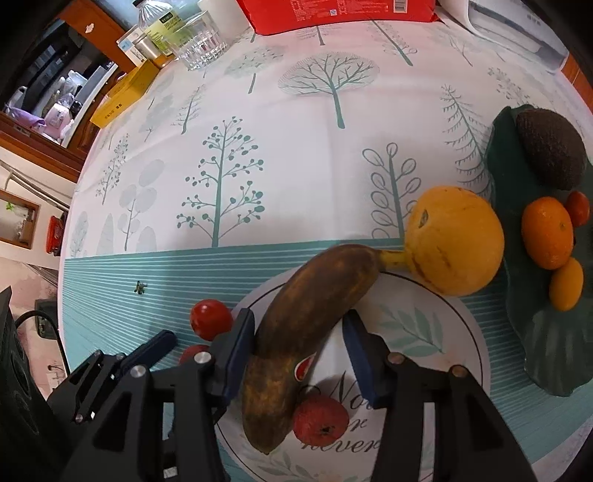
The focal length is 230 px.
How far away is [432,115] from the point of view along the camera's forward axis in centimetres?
13.3

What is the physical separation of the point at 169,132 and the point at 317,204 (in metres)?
0.212

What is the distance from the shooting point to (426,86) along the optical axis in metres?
0.138

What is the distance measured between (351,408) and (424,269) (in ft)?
0.312

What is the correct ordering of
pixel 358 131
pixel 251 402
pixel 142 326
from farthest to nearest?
1. pixel 142 326
2. pixel 358 131
3. pixel 251 402

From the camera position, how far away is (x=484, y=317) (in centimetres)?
10.2

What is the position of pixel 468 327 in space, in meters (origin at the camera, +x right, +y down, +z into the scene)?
(0.105, 0.044, 0.104)

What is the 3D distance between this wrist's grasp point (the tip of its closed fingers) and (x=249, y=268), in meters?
0.047

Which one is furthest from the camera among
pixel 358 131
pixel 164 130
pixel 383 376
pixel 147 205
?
pixel 164 130

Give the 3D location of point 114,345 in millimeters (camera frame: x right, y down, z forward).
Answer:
(-206, 101, 177)

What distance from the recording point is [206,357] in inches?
3.02

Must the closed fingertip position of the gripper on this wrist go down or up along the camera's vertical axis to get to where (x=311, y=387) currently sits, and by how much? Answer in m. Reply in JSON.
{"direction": "down", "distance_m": 0.045}

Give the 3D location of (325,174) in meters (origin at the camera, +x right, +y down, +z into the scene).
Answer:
(0.019, -0.055, 0.146)

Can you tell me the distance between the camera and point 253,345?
0.107 metres

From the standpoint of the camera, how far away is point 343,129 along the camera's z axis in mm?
149

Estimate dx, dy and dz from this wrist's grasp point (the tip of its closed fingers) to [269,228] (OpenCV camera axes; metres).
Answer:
(-0.020, -0.054, 0.020)

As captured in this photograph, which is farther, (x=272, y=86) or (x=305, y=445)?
(x=272, y=86)

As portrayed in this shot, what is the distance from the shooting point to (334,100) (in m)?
0.157

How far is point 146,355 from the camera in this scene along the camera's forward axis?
0.124 meters

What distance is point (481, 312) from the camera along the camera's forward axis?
0.339 ft

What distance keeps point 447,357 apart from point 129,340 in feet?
0.888

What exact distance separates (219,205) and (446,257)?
15.4 cm

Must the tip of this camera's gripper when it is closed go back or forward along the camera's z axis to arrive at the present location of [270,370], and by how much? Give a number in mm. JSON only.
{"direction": "back", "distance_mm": 29}

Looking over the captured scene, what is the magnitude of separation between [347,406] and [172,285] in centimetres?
15.8

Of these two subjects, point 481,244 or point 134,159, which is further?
point 134,159

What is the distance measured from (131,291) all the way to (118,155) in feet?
0.758
